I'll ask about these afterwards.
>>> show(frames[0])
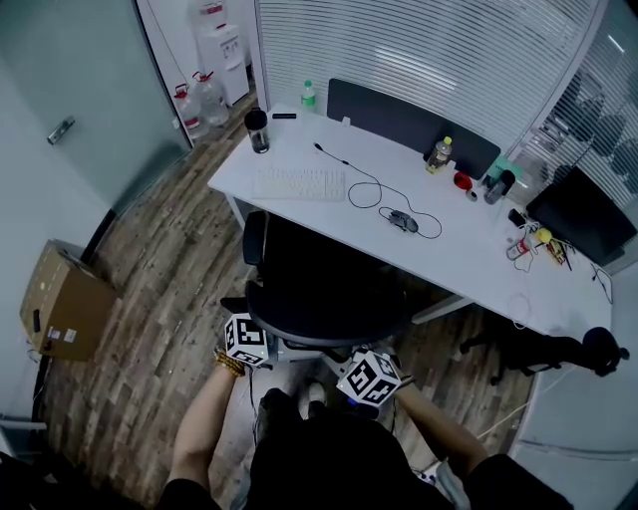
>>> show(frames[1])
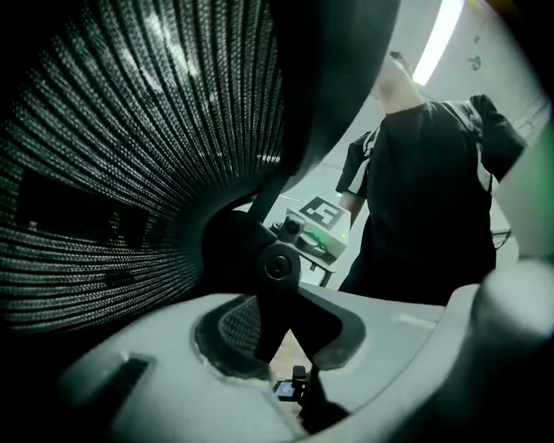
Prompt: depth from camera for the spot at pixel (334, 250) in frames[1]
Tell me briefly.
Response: Maybe 15.8 cm.

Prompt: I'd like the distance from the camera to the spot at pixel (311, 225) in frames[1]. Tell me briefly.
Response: 16.6 cm or so.

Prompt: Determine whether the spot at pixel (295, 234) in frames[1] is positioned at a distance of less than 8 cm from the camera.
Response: Nope.

